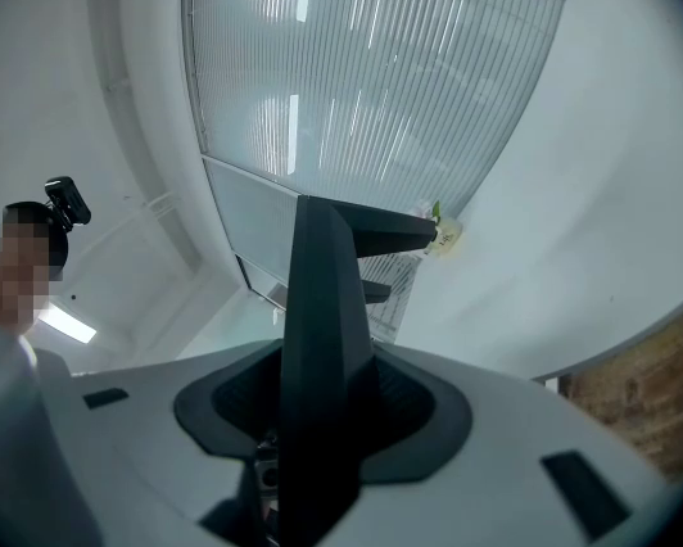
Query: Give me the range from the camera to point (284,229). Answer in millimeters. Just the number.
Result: 1162
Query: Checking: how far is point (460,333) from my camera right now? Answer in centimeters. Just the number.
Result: 34.9
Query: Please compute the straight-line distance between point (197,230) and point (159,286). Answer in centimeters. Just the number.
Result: 113.7
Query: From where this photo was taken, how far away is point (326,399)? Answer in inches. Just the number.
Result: 3.1
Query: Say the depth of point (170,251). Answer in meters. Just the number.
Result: 1.945
